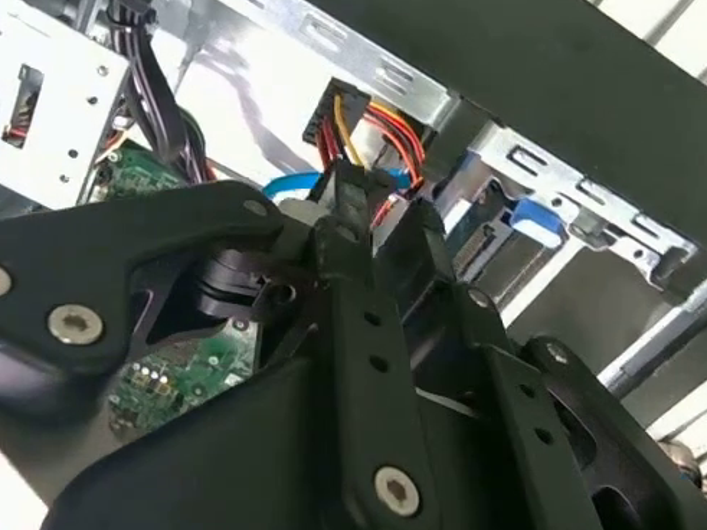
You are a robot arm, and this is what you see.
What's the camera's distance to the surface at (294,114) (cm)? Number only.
33.5

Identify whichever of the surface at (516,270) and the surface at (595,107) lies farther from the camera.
surface at (516,270)

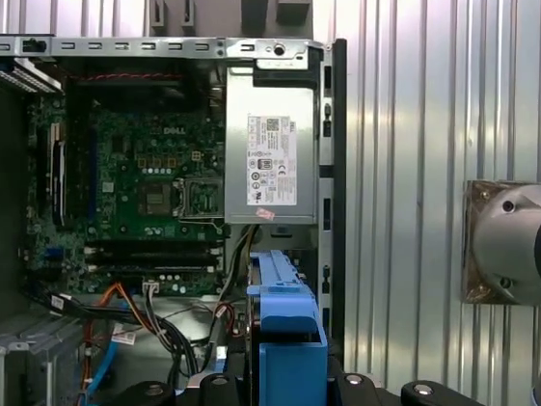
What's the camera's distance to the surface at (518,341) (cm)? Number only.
50.7

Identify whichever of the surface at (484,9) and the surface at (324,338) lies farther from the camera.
surface at (484,9)

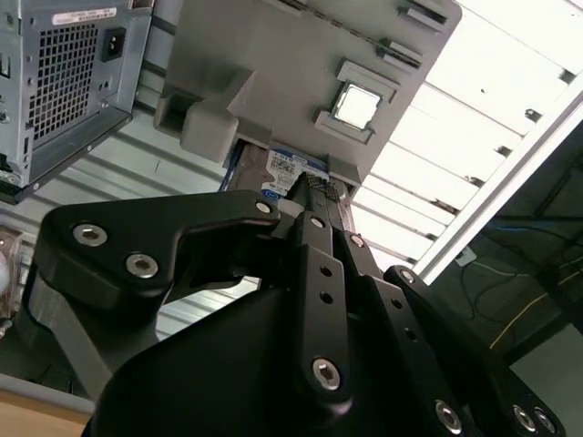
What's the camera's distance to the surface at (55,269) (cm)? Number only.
6.8

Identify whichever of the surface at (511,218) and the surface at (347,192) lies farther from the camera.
surface at (511,218)

